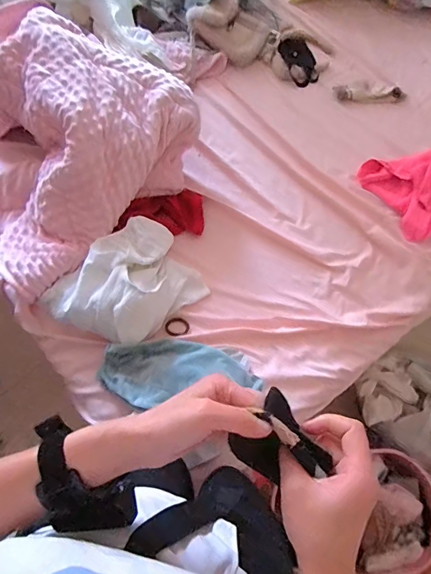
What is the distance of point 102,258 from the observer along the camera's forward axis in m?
0.714

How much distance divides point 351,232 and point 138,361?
1.737 feet

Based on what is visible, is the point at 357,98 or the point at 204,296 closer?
the point at 204,296

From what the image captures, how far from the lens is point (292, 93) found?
3.375 ft

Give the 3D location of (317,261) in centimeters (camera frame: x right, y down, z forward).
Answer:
(22.1, -5.6, 86.2)

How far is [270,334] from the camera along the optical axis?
2.595ft

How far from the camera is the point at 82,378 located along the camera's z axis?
2.420 feet

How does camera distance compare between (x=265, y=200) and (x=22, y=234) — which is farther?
(x=265, y=200)

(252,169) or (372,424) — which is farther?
(372,424)

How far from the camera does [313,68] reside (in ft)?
3.421

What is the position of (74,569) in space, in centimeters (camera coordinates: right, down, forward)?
(-9.2, 18.3, 25.9)

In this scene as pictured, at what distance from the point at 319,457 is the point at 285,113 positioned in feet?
2.954

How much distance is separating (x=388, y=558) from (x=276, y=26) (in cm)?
142.7

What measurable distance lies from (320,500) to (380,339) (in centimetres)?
56.1

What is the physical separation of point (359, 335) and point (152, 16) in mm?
969

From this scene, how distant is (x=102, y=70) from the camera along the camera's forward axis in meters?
0.773

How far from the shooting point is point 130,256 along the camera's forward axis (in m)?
0.717

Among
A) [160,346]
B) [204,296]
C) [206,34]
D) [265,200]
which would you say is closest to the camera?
[160,346]

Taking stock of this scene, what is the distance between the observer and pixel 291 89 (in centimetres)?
103.2

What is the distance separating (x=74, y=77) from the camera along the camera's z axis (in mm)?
738

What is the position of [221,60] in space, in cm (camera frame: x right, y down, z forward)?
(1.6, -58.3, 102.8)

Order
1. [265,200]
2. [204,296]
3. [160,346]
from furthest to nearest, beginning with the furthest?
1. [265,200]
2. [204,296]
3. [160,346]

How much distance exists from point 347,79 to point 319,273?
55.8cm
